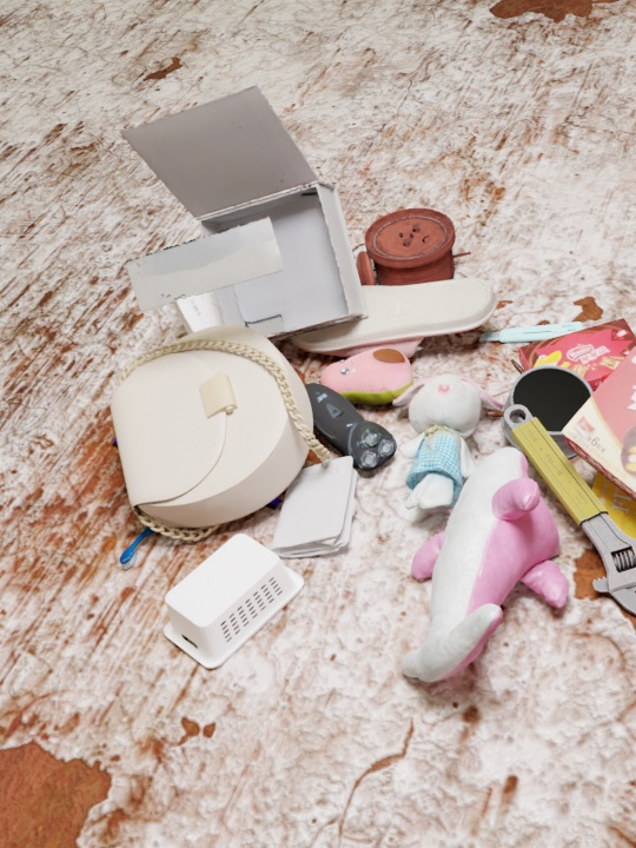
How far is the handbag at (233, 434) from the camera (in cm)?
116.5
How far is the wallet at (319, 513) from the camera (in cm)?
113.7
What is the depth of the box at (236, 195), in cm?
122.3
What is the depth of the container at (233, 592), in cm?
105.4
